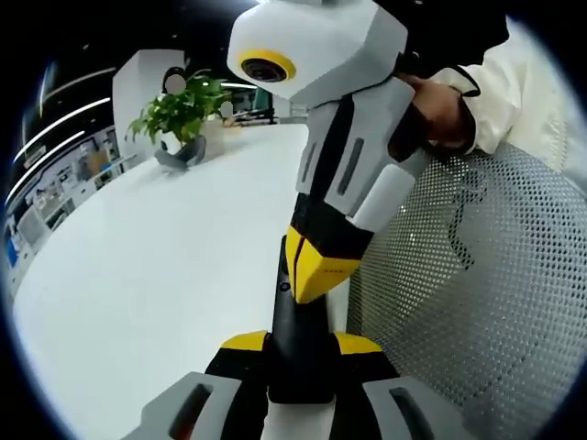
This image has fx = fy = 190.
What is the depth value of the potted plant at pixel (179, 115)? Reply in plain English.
The scene depth at the potted plant at pixel (179, 115) is 423 mm.
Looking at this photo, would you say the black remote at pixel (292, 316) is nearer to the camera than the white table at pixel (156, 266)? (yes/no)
Yes.
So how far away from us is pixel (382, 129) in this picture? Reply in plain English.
Looking through the camera, pixel (382, 129) is about 63 mm away.
